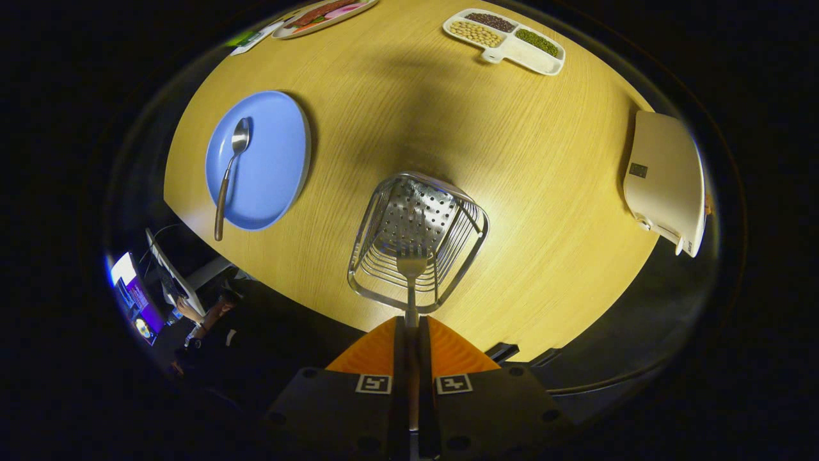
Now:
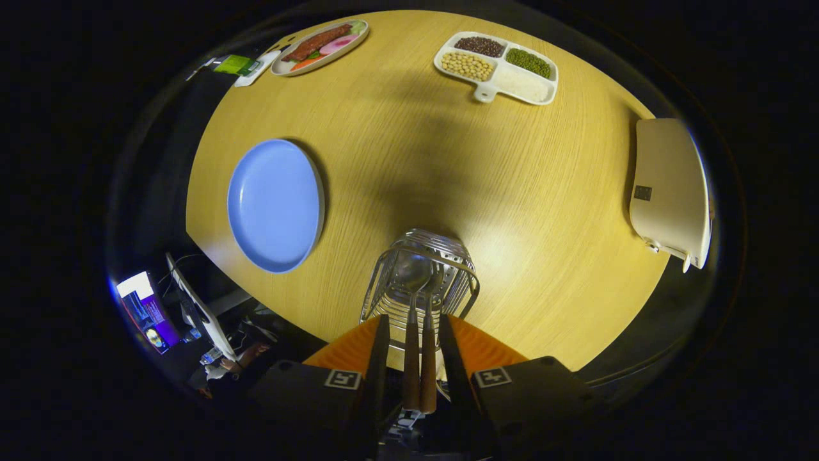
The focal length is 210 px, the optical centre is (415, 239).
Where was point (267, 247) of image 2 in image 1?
[244, 203]
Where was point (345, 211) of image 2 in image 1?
[330, 164]
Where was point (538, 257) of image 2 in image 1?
[533, 216]
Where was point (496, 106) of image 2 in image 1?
[501, 69]
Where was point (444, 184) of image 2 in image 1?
[441, 132]
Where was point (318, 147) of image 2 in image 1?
[309, 96]
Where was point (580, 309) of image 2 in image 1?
[570, 277]
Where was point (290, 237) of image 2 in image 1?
[271, 190]
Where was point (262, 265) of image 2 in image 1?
[238, 222]
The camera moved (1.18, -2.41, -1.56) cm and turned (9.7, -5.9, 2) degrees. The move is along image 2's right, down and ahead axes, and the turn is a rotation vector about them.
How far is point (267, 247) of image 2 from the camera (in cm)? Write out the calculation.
In image 1: (244, 203)
Lens distortion: too large to triangulate
Estimated depth: about 27.5 cm
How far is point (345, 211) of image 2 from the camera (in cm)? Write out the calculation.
In image 1: (330, 164)
Lens distortion: too large to triangulate
Estimated depth: about 24.3 cm
